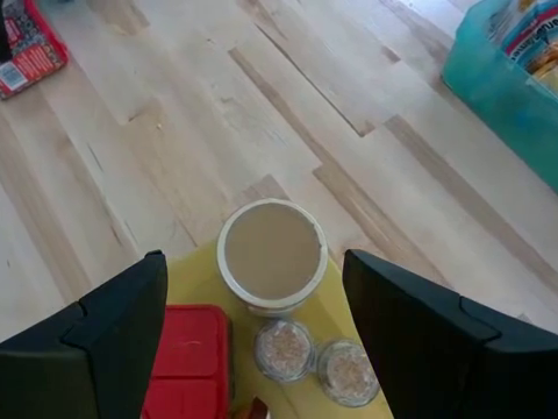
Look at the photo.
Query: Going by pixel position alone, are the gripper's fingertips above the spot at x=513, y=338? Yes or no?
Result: yes
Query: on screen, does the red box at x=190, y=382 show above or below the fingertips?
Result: below
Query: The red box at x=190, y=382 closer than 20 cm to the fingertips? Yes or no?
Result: yes
